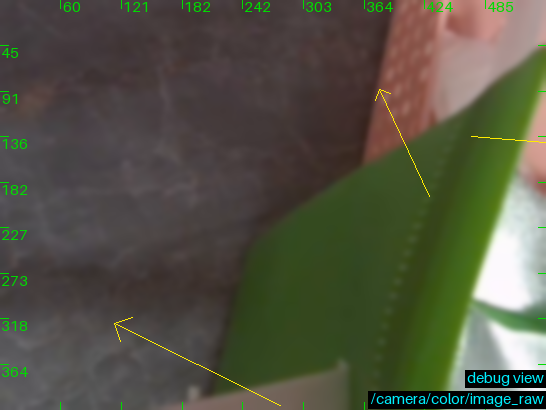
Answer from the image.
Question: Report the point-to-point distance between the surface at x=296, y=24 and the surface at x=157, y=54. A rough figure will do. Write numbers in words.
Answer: eighty-seven millimetres

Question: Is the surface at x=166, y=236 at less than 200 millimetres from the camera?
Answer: no

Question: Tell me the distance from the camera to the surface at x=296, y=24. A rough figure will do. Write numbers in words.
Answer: three hundred fifty-six millimetres

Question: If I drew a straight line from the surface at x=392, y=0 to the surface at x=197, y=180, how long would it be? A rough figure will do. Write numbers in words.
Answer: one hundred seventy-nine millimetres

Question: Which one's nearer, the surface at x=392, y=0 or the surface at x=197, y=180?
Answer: the surface at x=197, y=180

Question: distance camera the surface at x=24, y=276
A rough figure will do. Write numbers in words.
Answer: two hundred ninety-nine millimetres

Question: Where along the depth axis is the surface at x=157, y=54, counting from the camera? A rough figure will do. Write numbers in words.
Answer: three hundred twenty-eight millimetres

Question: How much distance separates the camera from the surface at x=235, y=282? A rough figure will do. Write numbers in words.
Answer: three hundred thirty millimetres

